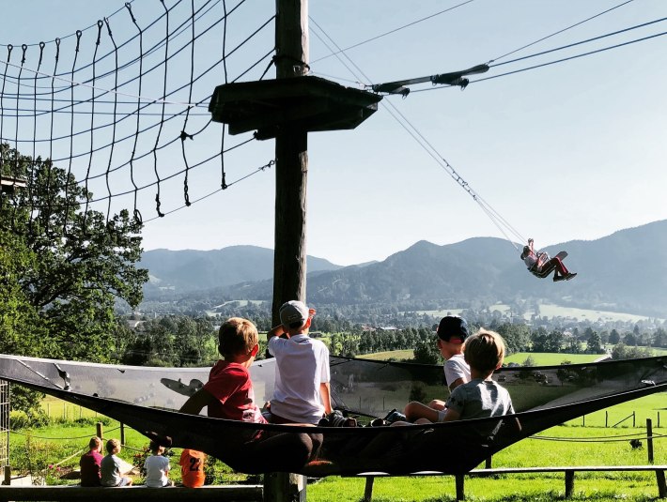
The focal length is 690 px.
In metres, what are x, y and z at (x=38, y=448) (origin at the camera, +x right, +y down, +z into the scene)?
(-6.94, 4.67, 16.38)

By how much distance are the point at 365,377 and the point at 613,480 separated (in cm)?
975

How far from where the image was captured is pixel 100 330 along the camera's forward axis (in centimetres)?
1786

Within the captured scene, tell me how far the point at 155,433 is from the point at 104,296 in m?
16.7

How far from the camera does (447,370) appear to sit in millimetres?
2920

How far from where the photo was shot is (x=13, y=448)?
1645 centimetres

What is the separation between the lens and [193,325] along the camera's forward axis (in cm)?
6475

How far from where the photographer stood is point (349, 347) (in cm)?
6156

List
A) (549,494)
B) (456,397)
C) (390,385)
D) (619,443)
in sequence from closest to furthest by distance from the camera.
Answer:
(456,397) → (390,385) → (549,494) → (619,443)

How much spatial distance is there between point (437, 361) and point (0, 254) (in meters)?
20.6

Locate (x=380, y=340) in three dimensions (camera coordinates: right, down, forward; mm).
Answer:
(4852, 9128, 71062)

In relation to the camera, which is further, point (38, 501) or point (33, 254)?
point (33, 254)

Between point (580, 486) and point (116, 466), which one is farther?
point (580, 486)

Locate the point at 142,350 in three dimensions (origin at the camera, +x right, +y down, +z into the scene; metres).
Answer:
(-11.63, 6.06, 42.25)

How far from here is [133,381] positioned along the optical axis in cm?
380

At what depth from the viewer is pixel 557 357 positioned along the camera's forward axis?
206ft

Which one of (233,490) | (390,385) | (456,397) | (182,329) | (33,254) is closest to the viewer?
(456,397)

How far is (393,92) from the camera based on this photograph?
15.4 feet

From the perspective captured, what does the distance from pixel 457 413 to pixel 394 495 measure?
9.62m

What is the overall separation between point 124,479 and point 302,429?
330 cm

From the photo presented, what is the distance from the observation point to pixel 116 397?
3721mm

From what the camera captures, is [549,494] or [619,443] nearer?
[549,494]

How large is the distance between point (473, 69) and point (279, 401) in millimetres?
2696
